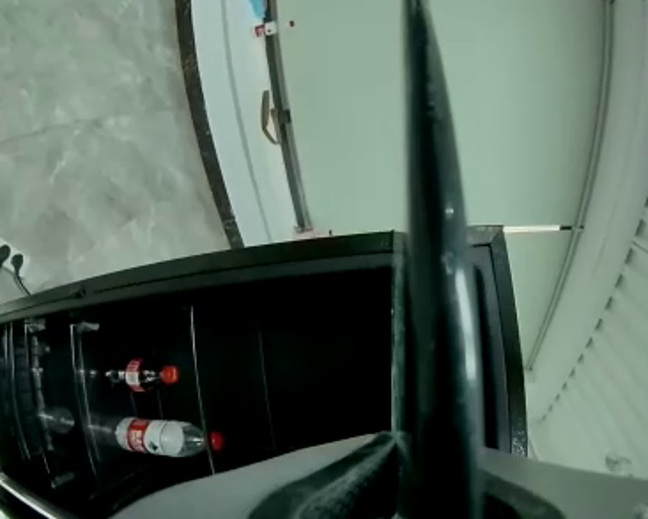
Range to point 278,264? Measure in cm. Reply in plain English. Roughly 24.9 centimeters.
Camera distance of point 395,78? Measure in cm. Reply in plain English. Point 395,78 sits about 135.3 centimeters away.
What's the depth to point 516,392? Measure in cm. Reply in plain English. It's 16.6 centimeters away.
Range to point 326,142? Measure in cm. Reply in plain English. I'd say 158.2 centimeters.
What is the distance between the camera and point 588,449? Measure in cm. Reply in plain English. 119.1 centimeters, roughly.
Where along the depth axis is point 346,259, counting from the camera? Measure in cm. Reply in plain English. It's roughly 23.5 centimeters from the lens.
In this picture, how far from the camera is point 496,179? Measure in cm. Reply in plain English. It's 146.6 centimeters away.
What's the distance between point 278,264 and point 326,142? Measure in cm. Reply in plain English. My estimate is 150.4 centimeters.
